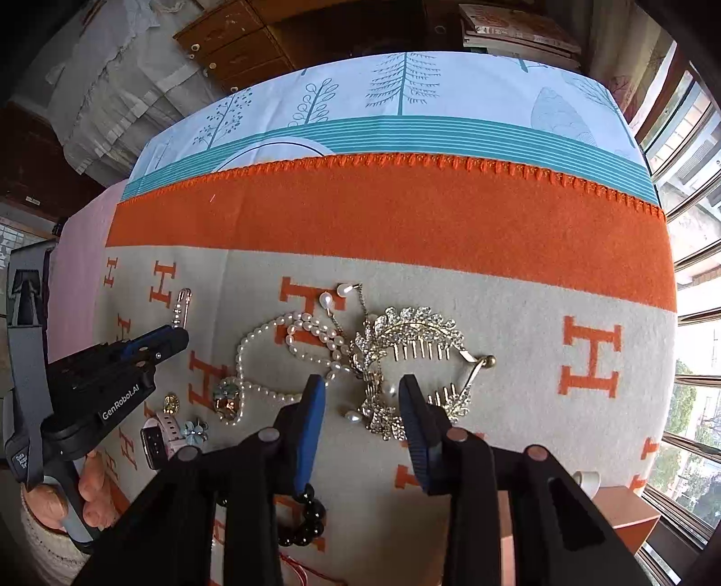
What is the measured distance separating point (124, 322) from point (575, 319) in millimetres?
417

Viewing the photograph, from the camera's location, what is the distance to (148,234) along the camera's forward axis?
239 millimetres

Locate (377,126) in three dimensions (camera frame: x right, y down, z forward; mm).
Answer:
(12, -137, 172)

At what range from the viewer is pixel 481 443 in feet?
0.238

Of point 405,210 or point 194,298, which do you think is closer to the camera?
point 405,210

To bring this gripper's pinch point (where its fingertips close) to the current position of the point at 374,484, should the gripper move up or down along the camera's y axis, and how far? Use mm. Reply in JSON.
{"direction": "down", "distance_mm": 68}

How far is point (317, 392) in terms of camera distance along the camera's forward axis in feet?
0.333

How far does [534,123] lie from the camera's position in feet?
0.454

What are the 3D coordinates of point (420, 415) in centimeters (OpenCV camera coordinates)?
(2.0, 3.6, 8.9)

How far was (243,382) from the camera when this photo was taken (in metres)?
0.173

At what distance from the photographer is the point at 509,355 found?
13.1cm

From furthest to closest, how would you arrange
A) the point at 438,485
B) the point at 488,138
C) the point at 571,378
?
the point at 488,138 → the point at 571,378 → the point at 438,485

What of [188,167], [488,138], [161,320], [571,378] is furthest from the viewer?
[188,167]

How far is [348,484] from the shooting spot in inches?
5.75

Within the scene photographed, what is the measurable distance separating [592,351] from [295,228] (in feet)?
0.667

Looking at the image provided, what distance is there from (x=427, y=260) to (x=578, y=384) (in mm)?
116

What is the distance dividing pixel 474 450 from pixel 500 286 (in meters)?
0.096

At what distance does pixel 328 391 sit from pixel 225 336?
0.291 feet

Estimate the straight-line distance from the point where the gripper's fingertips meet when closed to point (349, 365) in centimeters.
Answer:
2.7

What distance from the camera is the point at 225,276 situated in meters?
0.190

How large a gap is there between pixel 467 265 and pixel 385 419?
3.80 inches

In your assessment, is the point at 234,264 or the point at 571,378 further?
the point at 234,264

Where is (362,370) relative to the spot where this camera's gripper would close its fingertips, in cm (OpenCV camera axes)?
(0.0, -0.3, 2.3)

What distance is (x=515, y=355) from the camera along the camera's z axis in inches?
5.11

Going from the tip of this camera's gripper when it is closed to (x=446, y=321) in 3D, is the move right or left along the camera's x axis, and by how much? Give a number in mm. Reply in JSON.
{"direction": "right", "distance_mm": 45}

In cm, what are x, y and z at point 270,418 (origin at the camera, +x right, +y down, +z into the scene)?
(-6.0, 7.1, 16.6)

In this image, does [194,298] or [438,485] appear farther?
[194,298]
